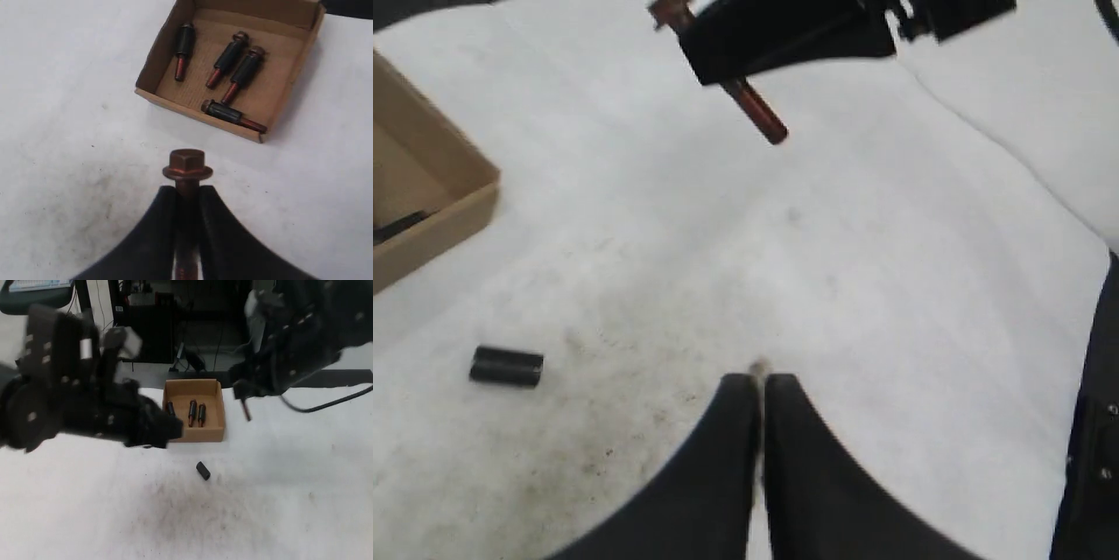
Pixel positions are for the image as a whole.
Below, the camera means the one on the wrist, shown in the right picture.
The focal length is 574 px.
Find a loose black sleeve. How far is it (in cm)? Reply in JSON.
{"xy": [507, 367], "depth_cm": 30.0}
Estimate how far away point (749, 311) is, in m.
0.403
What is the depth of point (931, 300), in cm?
49.1
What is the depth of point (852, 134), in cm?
57.6
